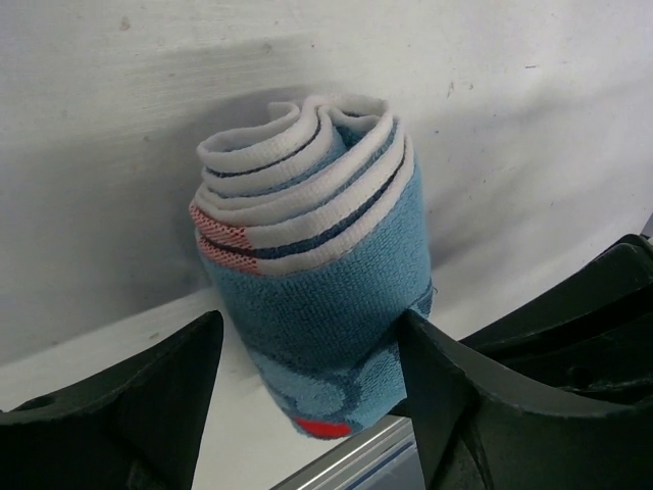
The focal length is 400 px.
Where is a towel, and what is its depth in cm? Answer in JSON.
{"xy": [307, 211], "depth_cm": 10.7}
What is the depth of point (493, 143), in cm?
22.9
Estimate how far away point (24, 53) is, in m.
0.096
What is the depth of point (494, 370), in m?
0.089
